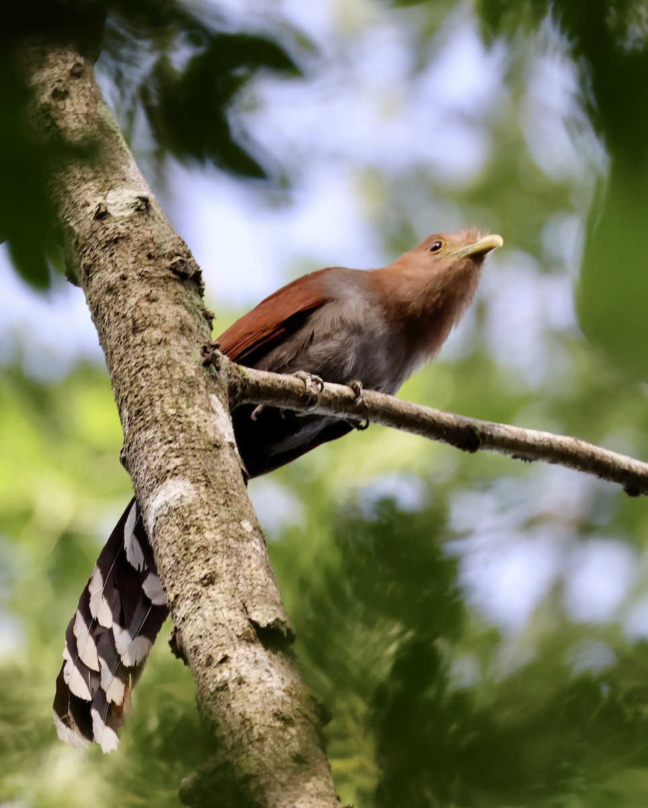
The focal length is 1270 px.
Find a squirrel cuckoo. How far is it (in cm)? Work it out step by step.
Location: (268, 440)
Endpoints: (54, 718), (466, 229)
Span in the image = √((466 − 54)² + (718 − 229)²) = 639 px
Actual span ≈ 37.0 cm
Distance = focal length × actual span ÷ span in the image = 1270 × 37.0 ÷ 639 = 73.5 cm
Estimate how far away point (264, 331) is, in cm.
73.1
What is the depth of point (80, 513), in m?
0.80
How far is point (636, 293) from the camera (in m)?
0.34
